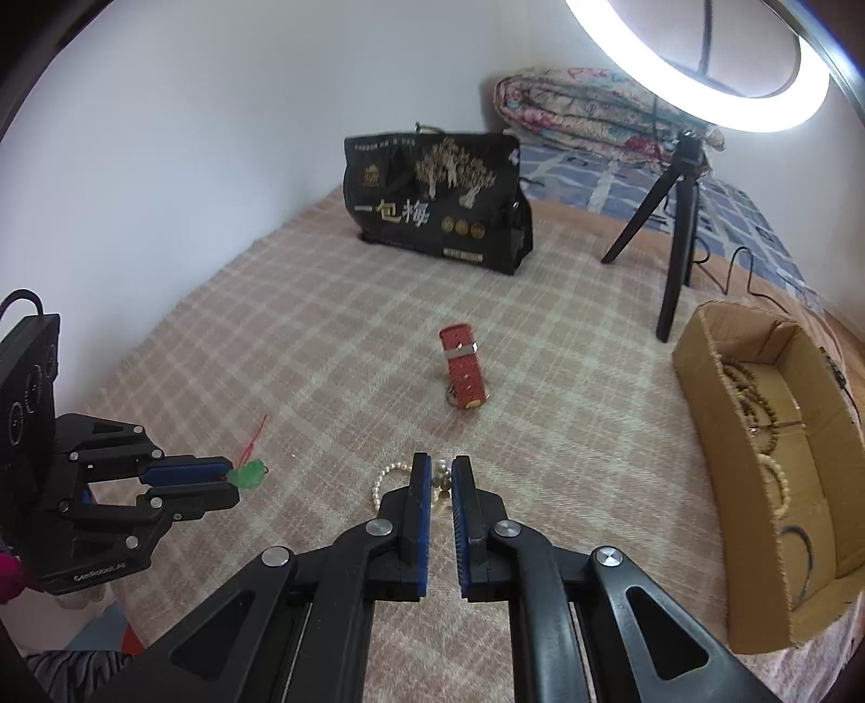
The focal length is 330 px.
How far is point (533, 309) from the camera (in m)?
0.302
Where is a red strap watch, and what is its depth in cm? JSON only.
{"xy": [458, 340], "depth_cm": 20.8}
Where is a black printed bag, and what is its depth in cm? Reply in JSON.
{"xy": [431, 193], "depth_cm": 33.3}
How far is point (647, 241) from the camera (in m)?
0.381
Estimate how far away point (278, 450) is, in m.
0.231
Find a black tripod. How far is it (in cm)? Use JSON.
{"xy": [686, 206], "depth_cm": 21.0}
